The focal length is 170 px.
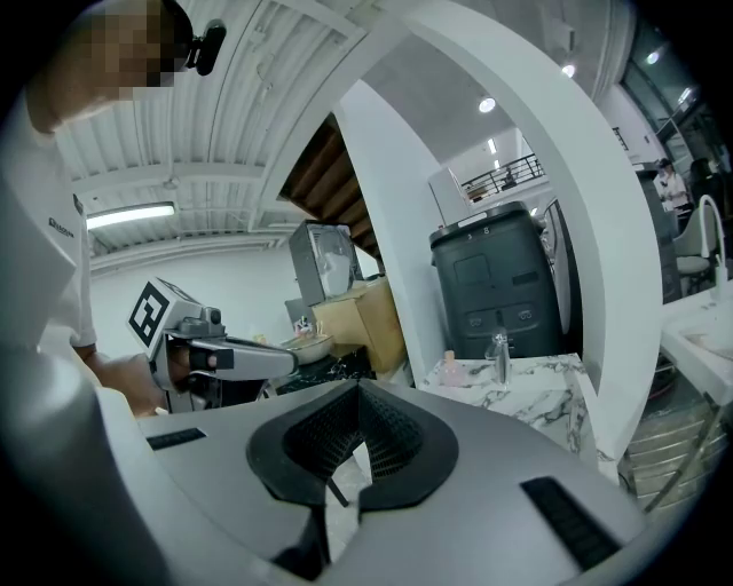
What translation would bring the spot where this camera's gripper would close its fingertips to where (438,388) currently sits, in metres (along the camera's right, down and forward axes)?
(0.247, 0.255, 0.395)

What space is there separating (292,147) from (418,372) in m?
2.17

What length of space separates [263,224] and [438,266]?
2814 millimetres

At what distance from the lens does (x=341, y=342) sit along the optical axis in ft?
3.56

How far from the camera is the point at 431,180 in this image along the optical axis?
66.96 inches

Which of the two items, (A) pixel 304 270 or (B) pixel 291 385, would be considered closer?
(B) pixel 291 385

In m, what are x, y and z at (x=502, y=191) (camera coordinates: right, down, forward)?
(3.839, -2.872, 3.670)

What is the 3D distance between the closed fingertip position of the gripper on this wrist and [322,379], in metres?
0.73

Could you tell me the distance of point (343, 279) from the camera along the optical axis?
1.74 m

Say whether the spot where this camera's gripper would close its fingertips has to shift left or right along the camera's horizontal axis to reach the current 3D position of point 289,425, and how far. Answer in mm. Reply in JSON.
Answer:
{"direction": "left", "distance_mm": 22}

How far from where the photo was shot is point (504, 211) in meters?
0.56

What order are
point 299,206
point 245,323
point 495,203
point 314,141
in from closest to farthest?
1. point 314,141
2. point 299,206
3. point 245,323
4. point 495,203

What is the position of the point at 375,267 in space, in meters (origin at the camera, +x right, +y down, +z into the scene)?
(0.192, -0.500, 3.159)

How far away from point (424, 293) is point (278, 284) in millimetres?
2871

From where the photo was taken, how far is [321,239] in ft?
5.54

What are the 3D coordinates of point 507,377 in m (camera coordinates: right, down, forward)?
(0.411, 0.238, 0.387)

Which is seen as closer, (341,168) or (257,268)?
(341,168)

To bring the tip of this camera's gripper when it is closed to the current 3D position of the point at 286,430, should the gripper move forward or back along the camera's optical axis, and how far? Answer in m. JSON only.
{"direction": "back", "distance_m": 0.056}

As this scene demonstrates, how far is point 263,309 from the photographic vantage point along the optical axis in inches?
111.16

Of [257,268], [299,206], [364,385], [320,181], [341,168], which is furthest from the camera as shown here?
[257,268]

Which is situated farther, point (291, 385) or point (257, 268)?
point (257, 268)

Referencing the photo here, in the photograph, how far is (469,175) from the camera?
431.0 centimetres

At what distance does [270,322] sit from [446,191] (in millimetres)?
3267

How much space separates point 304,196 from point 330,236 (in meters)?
1.01

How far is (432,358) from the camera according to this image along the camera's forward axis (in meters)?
1.00

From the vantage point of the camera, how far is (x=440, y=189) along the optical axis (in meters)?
1.66

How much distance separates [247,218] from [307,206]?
1112 millimetres
